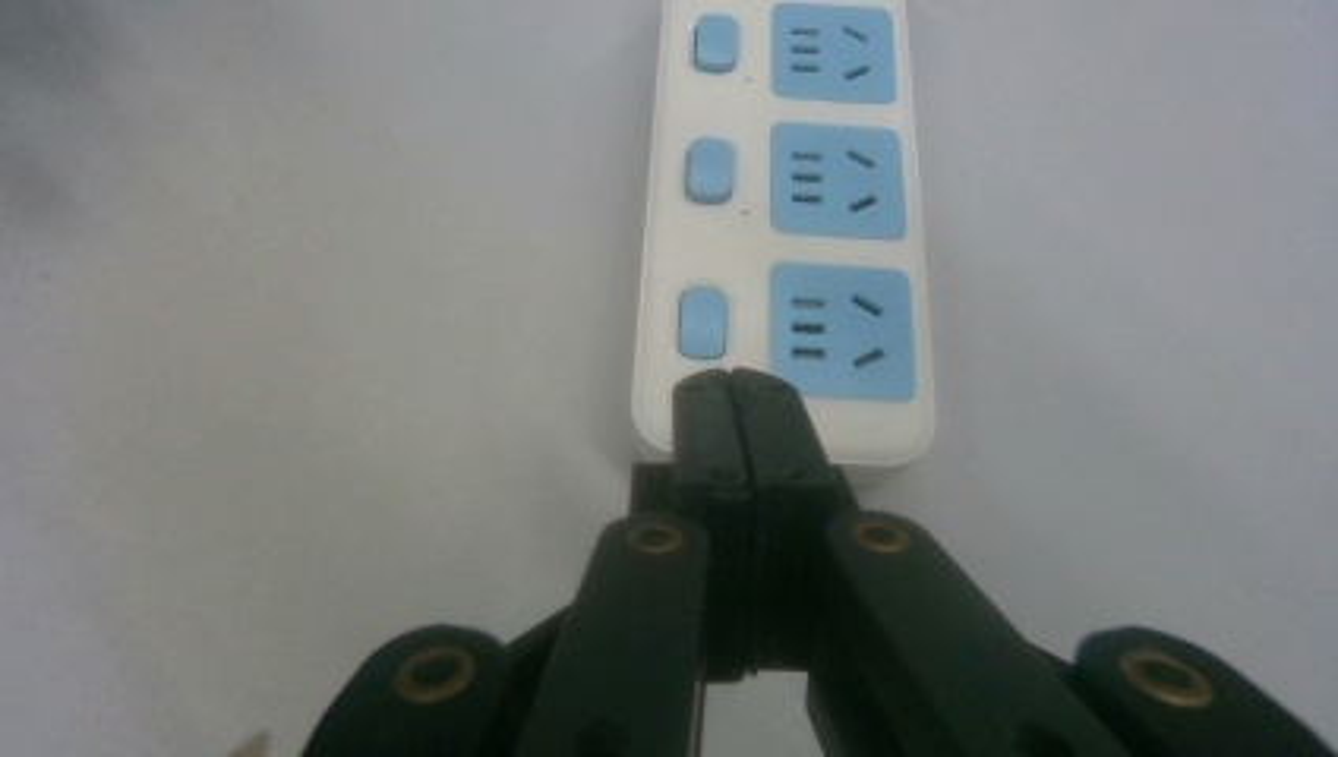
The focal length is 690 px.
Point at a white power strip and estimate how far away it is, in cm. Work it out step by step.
Pixel: (784, 266)
Opposite edges: (645, 238), (923, 238)
Apparent span = 923 - 645 = 278 px
Actual span: about 7.0 cm
Depth = focal length * actual span / apparent span = 690 * 7.0 / 278 = 17.4 cm
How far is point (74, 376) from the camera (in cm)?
18.6
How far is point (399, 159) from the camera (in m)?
0.211
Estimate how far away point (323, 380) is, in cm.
18.8
